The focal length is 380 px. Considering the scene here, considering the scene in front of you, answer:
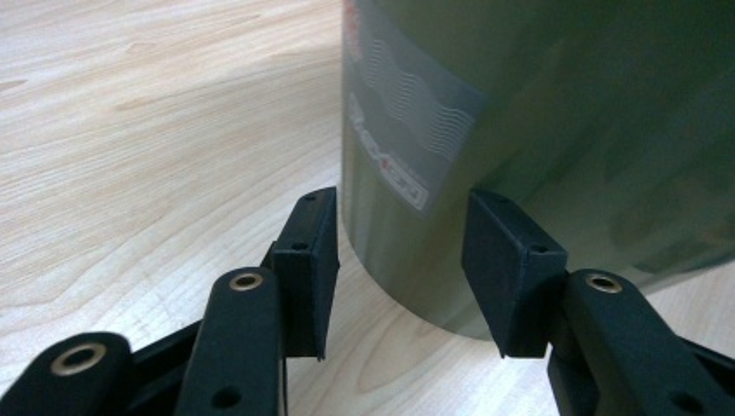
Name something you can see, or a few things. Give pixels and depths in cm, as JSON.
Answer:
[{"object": "pale printed label", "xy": [408, 130], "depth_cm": 12.1}]

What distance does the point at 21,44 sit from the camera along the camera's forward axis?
0.261 m

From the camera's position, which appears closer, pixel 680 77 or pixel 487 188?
pixel 680 77

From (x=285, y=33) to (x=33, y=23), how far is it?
18.1cm

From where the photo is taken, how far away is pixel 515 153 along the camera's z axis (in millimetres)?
104

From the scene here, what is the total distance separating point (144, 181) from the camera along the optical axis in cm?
21.1

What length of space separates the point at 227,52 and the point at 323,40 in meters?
0.079

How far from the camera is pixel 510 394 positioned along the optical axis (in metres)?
0.174

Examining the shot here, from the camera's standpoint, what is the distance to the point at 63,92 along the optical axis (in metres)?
0.240

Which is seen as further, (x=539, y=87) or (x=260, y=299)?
(x=539, y=87)

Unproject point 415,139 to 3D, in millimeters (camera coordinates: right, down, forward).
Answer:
(15, -22, 121)

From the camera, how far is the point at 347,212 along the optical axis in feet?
0.647

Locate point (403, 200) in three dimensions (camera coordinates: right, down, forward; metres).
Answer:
(0.013, -0.003, 0.143)

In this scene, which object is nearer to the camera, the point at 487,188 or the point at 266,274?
the point at 266,274

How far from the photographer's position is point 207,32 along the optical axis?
0.988 ft

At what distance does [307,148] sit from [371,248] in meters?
0.094

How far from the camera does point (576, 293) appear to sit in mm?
67

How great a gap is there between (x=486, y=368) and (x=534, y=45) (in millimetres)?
150
